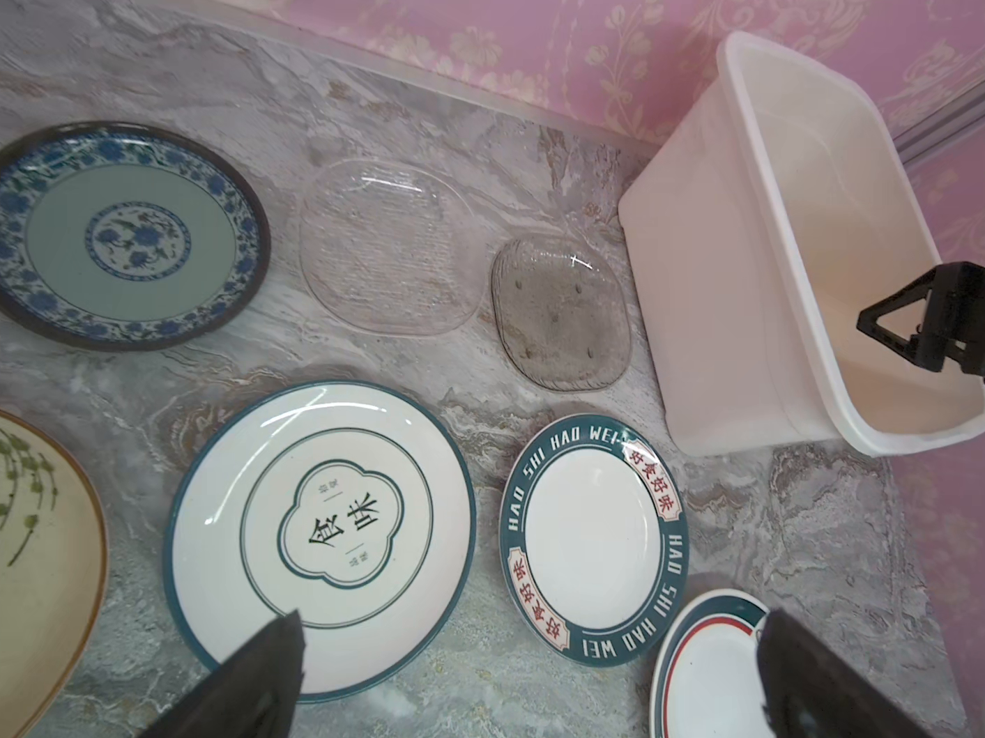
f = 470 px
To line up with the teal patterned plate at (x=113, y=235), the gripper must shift left.
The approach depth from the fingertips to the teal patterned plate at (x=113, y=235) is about 24 cm.
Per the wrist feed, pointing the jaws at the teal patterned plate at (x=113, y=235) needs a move up.
